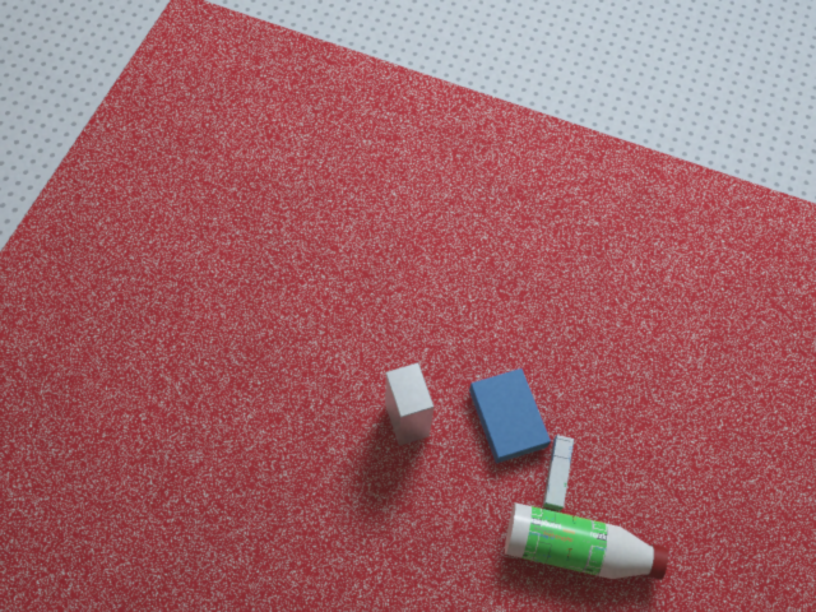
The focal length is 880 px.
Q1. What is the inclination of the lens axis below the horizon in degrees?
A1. 65°

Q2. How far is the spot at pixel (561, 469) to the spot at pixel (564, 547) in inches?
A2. 3.3 in

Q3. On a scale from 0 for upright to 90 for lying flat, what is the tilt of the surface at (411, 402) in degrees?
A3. 90°

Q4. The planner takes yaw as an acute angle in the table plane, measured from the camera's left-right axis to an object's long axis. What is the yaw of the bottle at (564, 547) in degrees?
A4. 13°

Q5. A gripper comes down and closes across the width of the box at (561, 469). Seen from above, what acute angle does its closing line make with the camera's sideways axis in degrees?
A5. 10°

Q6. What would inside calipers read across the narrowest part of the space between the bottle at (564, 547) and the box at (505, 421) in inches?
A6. 1.8 in

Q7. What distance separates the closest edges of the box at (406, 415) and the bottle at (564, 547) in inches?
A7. 4.2 in

